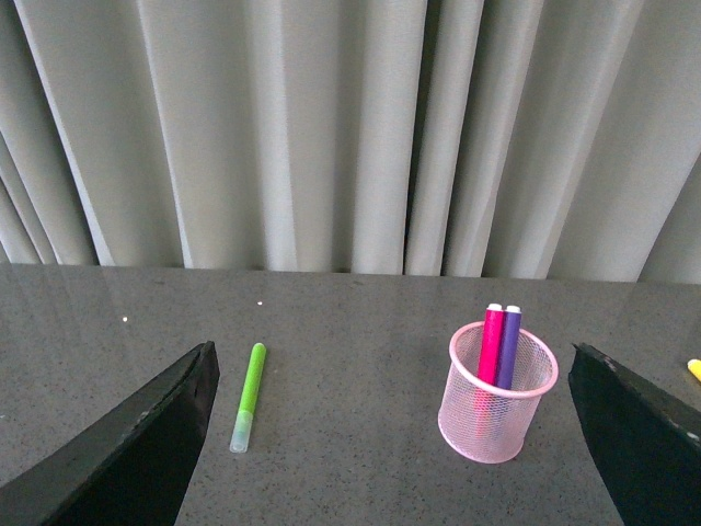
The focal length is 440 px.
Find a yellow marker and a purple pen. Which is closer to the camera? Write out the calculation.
Yellow marker: pixel (694, 364), depth ≈ 51.3 cm
Purple pen: pixel (512, 317), depth ≈ 36.2 cm
Compare the depths: 36.2 < 51.3
Closer to the camera: purple pen
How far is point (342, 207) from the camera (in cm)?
64.1
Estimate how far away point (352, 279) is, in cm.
65.5
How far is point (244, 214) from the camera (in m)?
0.653
